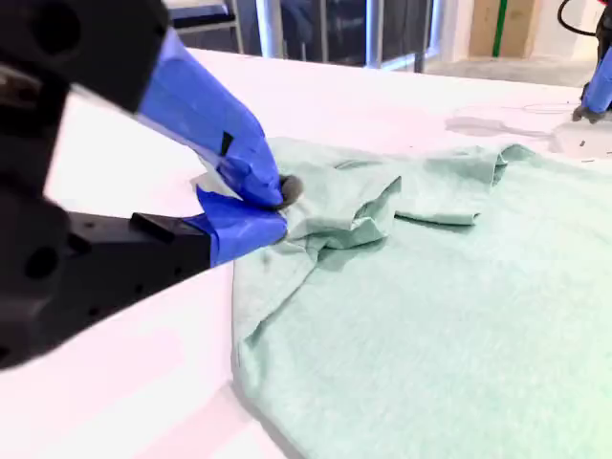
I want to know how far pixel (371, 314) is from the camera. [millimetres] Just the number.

121

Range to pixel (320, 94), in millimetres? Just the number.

332

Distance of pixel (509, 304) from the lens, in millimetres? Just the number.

122

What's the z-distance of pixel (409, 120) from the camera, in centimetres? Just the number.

27.1

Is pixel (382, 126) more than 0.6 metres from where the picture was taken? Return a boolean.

False

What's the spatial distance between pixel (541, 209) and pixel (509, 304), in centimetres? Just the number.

6.2

